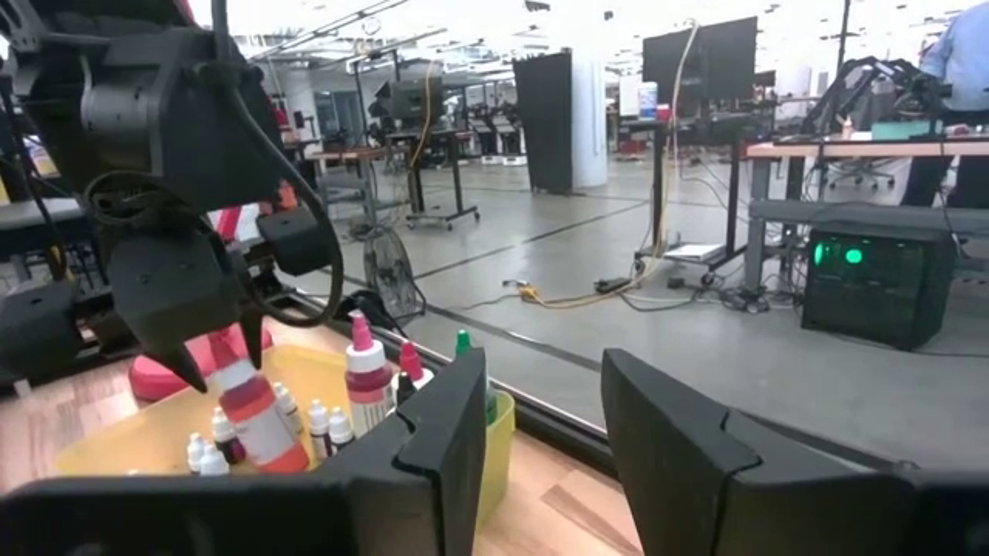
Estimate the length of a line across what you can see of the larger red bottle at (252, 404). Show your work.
Physical span ≈ 3.5 cm
Edge pixels: (228, 417), (274, 393)
Span in the image = √((274 - 228)² + (417 - 393)²) = 52 px
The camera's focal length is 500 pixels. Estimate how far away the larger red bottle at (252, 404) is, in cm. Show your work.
Distance = focal length × physical span / span in the image = 500 × 3.5 / 52 = 33.7 cm
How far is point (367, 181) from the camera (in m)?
5.044
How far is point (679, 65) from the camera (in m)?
2.836
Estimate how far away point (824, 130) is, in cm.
233.3
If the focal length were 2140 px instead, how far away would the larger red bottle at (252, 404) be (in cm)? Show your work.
Distance = focal length × physical span / span in the image = 2140 × 3.5 / 52 = 144.0 cm
